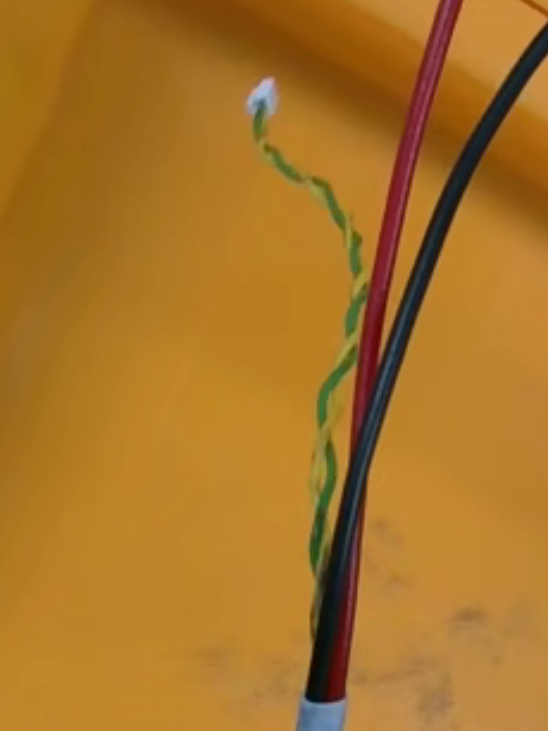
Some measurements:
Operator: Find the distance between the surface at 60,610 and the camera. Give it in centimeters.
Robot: 26.4 centimeters
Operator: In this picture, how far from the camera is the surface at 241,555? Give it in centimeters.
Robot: 25.9 centimeters
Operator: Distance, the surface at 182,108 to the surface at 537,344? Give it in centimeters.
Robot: 10.7 centimeters
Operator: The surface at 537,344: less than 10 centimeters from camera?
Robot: no
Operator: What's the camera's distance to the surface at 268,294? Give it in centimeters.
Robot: 24.3 centimeters
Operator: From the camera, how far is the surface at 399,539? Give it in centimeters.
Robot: 25.7 centimeters
